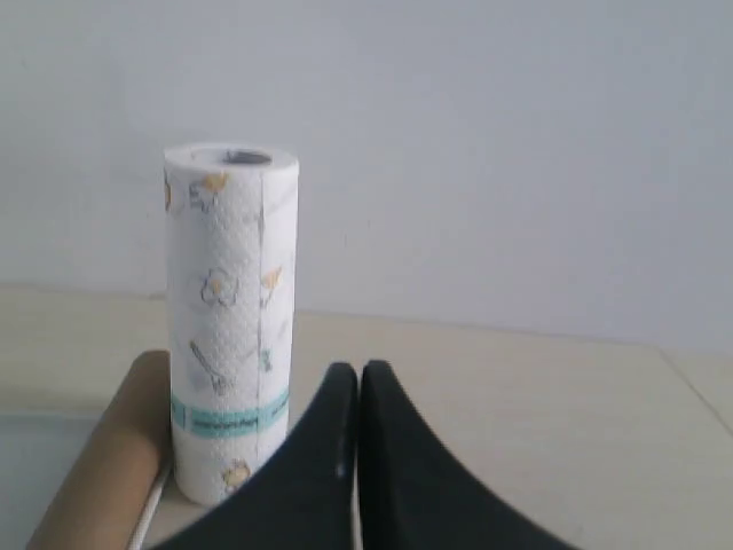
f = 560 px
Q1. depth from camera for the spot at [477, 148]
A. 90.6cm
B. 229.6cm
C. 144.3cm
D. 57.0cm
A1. D

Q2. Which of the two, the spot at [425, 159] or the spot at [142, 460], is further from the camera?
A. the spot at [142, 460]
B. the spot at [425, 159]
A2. B

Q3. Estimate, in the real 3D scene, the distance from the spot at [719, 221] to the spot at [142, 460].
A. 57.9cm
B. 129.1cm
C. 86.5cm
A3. A

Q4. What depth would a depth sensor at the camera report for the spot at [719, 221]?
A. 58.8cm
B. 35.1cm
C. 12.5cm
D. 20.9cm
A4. A

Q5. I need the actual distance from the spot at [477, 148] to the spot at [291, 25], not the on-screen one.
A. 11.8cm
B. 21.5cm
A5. B

